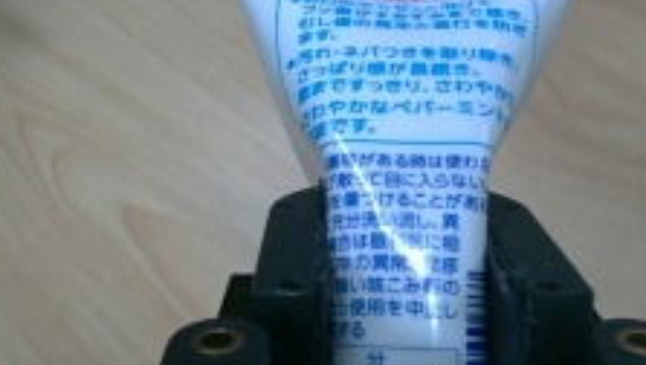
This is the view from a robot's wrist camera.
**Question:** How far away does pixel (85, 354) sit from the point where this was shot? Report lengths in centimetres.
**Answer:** Close to 20.5 centimetres.

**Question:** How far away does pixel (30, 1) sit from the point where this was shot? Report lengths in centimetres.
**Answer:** Close to 29.2 centimetres.

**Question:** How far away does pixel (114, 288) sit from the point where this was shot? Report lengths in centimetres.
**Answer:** Close to 21.4 centimetres.

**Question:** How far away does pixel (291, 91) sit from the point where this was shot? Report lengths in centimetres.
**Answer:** Close to 9.6 centimetres.

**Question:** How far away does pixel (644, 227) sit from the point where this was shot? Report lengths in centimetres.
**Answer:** Close to 18.8 centimetres.

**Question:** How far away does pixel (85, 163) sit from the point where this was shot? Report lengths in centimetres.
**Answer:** Close to 24.2 centimetres.

